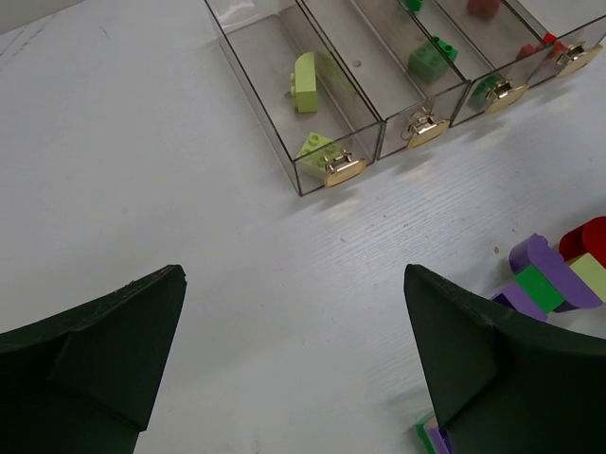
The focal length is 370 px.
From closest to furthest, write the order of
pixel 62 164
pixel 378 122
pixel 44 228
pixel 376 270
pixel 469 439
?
pixel 469 439 < pixel 378 122 < pixel 376 270 < pixel 44 228 < pixel 62 164

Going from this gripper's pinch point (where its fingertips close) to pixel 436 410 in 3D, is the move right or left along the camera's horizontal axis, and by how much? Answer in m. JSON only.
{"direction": "right", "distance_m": 0.047}

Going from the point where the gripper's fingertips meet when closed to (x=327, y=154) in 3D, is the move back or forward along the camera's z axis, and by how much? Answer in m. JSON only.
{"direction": "forward", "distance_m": 0.146}

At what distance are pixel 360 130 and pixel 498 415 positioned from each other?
9.46 inches

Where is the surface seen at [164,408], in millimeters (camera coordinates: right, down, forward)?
(-113, 140, 293)

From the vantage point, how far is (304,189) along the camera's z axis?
33.5 centimetres

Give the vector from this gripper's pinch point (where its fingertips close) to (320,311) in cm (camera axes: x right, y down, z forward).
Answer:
(1.8, 5.0, 16.0)

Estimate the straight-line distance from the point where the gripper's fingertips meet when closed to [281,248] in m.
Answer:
0.181

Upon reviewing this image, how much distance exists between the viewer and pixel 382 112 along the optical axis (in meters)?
0.369

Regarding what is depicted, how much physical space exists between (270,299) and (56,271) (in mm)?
202

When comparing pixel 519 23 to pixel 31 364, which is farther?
pixel 519 23

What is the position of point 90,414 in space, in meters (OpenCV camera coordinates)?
(-0.052, 0.044, 0.088)

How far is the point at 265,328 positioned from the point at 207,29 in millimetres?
343

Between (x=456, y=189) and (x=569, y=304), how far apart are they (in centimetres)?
12.9

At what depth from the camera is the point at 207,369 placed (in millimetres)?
300

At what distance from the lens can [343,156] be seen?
30.7 cm

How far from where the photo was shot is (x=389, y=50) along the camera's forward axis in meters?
0.392

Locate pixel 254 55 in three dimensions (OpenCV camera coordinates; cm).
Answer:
(-5.7, -19.5, 40.5)

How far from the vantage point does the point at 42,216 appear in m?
0.358

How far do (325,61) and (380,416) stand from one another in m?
0.311

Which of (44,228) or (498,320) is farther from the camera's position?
(44,228)

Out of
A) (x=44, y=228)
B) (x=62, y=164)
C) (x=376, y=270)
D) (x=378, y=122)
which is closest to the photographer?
(x=378, y=122)

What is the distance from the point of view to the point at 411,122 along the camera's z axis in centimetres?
31.2

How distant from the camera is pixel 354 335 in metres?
0.301

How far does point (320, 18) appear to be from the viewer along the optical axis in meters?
0.415

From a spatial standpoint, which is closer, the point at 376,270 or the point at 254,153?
the point at 376,270

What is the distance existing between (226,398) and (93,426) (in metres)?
0.220
